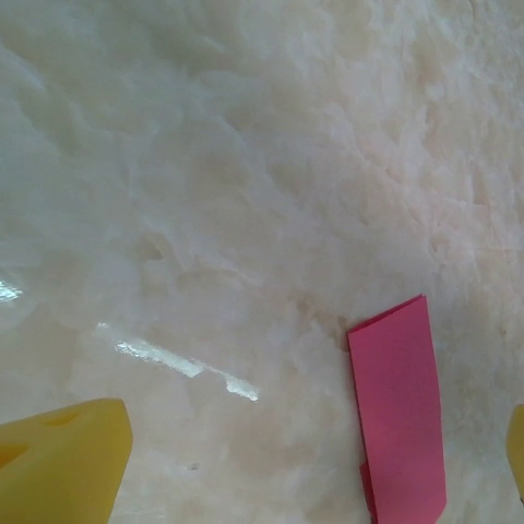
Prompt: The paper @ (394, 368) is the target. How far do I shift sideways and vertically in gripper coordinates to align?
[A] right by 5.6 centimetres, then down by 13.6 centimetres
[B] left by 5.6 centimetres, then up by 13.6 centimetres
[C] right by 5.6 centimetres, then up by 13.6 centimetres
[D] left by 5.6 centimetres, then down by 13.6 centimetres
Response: A

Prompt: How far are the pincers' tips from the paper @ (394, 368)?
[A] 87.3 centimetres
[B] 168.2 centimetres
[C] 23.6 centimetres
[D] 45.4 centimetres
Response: C

